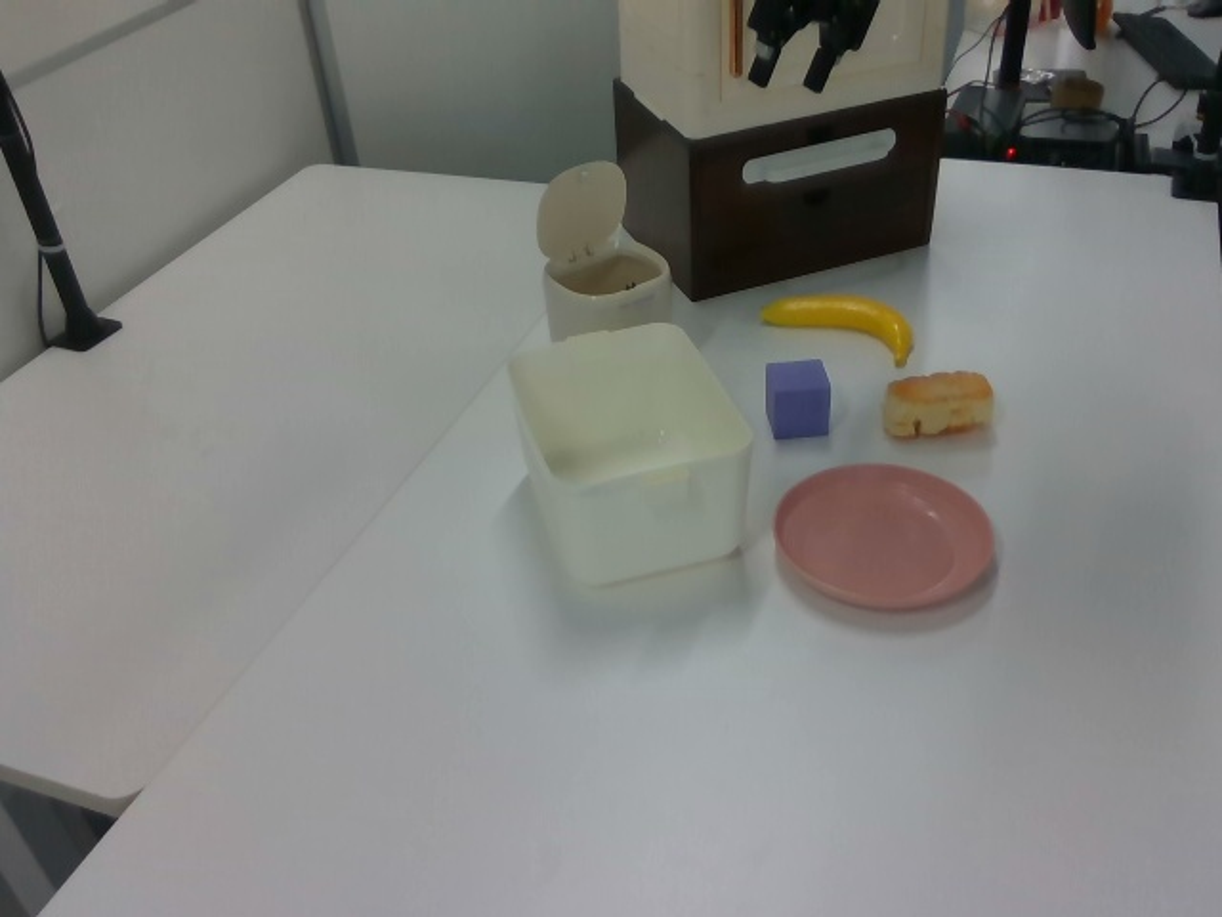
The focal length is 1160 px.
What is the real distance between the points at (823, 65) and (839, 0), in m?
0.073
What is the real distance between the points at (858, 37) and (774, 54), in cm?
11.0
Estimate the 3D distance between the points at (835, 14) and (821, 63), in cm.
5.8
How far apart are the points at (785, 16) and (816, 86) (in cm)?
10.0
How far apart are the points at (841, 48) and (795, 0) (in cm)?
8.0
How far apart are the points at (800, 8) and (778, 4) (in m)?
0.040
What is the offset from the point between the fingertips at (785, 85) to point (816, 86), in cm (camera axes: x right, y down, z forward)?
3.3, -0.5, 2.2
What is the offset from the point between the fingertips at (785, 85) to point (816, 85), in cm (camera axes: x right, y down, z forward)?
3.3, -0.7, 2.2
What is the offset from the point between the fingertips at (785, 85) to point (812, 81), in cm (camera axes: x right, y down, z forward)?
3.0, -1.2, 2.4
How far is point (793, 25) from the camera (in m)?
1.057
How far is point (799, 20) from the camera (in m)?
1.055
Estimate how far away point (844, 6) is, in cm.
107.5
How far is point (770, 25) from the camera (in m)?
1.041
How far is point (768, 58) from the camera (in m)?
1.074
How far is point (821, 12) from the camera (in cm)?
107.3
